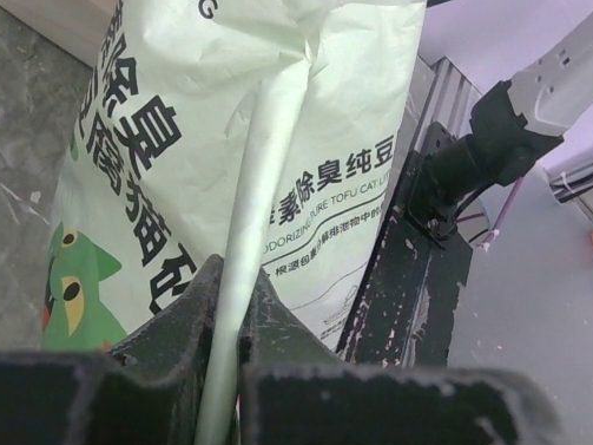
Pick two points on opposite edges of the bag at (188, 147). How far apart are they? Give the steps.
Actual size ~ 12.1 cm
Edges: (77, 122), (383, 191)
Apparent size = sqrt((383 - 77)**2 + (191 - 122)**2) = 314 px
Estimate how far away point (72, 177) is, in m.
0.207
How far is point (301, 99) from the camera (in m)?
0.134
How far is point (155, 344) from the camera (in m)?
0.085
